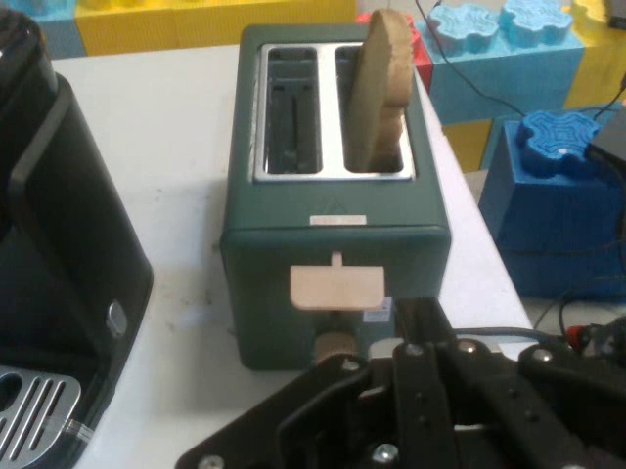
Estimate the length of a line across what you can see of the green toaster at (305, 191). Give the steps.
Actual size ~ 12.3 cm
Endpoints: (226, 206), (434, 168)
Apparent size = sqrt((434 - 226)**2 + (206 - 168)**2) = 211 px
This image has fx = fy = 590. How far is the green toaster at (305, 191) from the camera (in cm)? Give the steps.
Depth = focal length * actual size / apparent size = 590 * 12.3 / 211 = 34.4 cm
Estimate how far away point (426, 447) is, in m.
0.101
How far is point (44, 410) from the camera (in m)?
0.387
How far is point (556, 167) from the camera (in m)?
0.909
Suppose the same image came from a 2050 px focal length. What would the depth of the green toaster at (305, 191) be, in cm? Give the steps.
Depth = focal length * actual size / apparent size = 2050 * 12.3 / 211 = 119.5 cm
